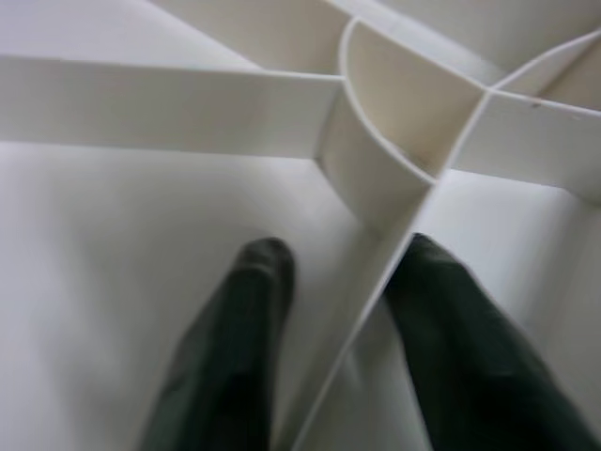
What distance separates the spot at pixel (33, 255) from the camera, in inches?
4.1 in or so.
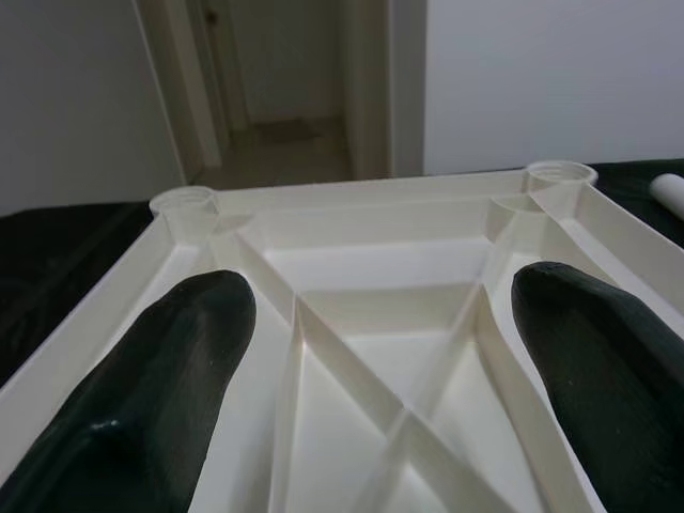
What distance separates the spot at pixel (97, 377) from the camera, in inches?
2.3 in or so.
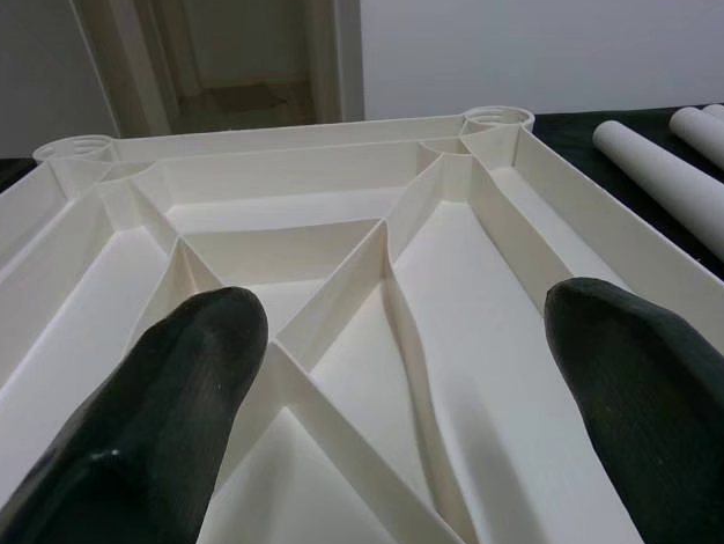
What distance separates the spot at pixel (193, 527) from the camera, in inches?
2.7 in or so.
